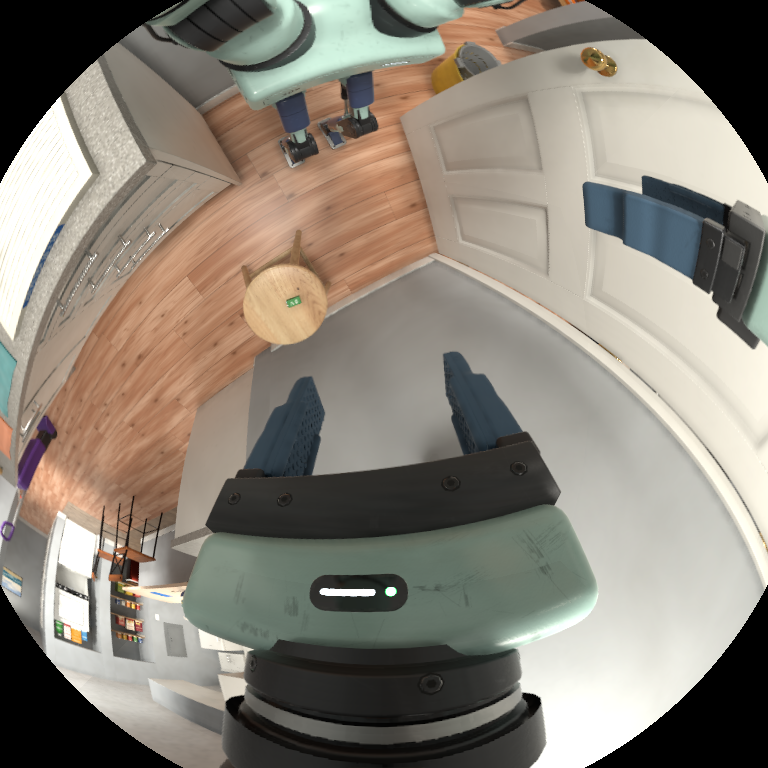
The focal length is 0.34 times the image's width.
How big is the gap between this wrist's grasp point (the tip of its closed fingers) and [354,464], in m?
0.54

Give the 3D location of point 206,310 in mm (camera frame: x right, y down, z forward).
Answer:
(-897, -371, 1073)

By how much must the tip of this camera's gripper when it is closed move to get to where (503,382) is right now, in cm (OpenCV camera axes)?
(31.3, -0.4, 47.9)

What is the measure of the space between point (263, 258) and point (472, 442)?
1.27 meters

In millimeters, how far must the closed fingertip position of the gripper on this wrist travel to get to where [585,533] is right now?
507

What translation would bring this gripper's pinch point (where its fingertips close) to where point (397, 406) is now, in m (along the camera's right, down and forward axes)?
(0.040, 0.062, 0.567)

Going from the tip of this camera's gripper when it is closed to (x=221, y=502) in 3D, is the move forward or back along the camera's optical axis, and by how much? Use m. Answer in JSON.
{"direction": "back", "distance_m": 0.092}

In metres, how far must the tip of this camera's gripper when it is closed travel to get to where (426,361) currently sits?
0.65

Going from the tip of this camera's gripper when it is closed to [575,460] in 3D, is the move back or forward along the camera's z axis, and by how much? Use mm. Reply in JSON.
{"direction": "forward", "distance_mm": 277}

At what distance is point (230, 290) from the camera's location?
1067 millimetres

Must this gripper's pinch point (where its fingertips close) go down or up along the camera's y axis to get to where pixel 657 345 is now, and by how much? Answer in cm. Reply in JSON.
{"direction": "up", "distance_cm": 9.0}

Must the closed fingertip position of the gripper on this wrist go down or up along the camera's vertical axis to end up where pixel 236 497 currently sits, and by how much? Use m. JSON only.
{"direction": "down", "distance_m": 0.033}

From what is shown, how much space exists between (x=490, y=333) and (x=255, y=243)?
41.98 inches

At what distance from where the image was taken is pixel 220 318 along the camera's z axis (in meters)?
1.13

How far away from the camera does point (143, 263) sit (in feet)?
2.57

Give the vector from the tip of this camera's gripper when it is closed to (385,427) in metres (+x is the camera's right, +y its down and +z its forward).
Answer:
(0.006, 0.115, 0.536)

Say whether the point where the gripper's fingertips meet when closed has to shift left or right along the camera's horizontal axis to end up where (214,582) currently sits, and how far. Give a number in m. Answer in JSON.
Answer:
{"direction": "left", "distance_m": 0.037}

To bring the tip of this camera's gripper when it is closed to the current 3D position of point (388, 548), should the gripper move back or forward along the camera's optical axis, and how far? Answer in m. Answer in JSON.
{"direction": "back", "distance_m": 0.108}

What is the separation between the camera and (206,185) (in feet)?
1.65

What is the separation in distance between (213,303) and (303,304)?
646mm
